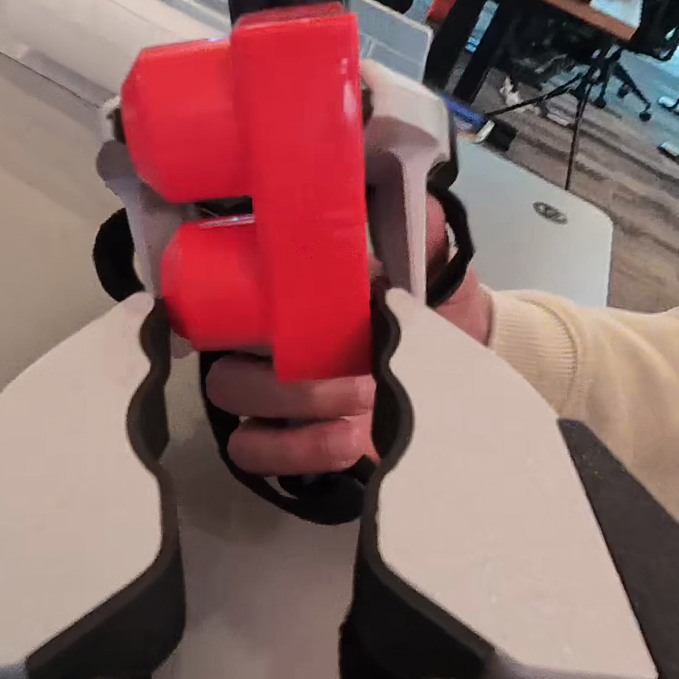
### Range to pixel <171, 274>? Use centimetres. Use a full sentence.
Pixel <171, 274> appears at a camera distance of 11.9 centimetres.

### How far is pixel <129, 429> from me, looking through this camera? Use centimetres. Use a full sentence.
Measured from the camera, pixel <129, 429> is 8.8 centimetres away.

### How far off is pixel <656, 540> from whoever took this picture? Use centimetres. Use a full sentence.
From the lens, pixel <656, 540> is about 7.8 centimetres away.

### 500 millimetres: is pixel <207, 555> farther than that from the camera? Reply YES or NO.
NO.

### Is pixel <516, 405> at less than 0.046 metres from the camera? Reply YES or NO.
NO.

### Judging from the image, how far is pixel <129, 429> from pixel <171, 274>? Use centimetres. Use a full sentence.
The vector from pixel <129, 429> to pixel <171, 274> has a length of 4.0 centimetres.

